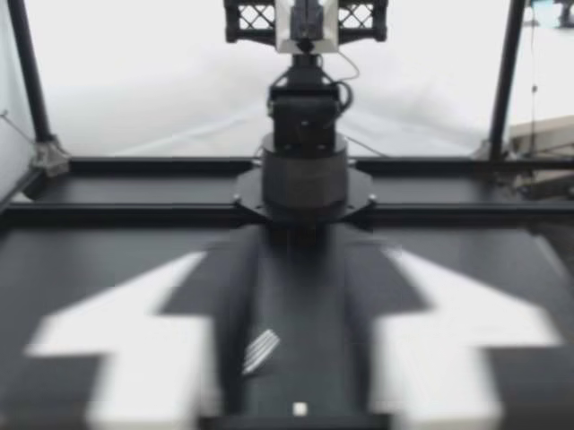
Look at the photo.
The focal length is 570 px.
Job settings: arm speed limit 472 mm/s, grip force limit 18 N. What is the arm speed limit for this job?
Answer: The arm speed limit is 472 mm/s.
Please report the distance between the lens and the surface at x=219, y=102.
Answer: 1.023 m
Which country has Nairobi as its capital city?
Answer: Nairobi is the capital of Kenya.
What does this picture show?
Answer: A robot's gripper fingers, blurry and close to the camera, are over a dark work surface with a fork on it, and a black robotic mount stands at the back.
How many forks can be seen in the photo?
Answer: One fork.
